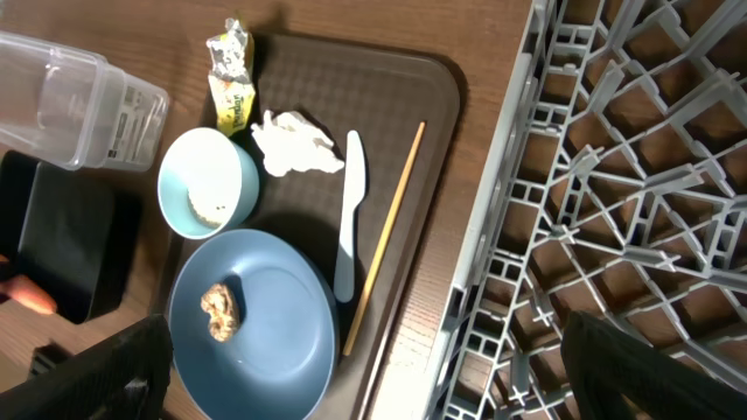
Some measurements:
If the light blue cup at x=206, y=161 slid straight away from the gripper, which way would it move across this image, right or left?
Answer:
left
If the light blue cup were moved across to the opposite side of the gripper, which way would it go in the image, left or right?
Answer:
right
